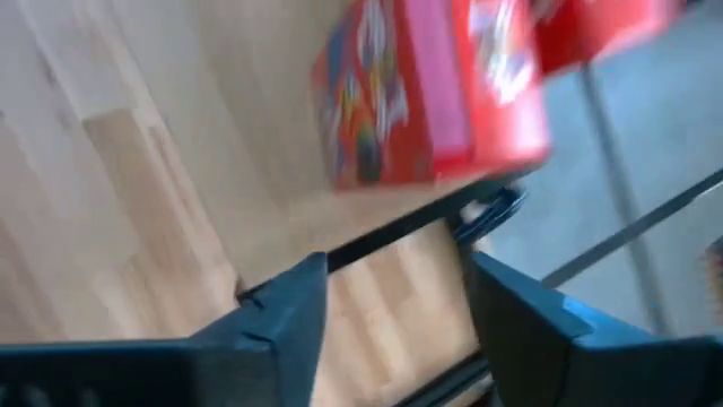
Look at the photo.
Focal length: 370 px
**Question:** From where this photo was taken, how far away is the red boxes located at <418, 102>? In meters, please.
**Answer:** Approx. 0.111 m

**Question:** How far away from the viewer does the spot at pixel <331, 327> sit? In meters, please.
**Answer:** Approx. 0.370 m

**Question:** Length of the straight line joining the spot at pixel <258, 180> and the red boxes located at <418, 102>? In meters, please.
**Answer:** Approx. 0.120 m

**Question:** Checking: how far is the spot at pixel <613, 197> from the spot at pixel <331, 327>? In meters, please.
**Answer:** Approx. 1.764 m

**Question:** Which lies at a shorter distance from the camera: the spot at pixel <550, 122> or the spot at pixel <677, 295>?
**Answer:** The spot at pixel <550, 122>

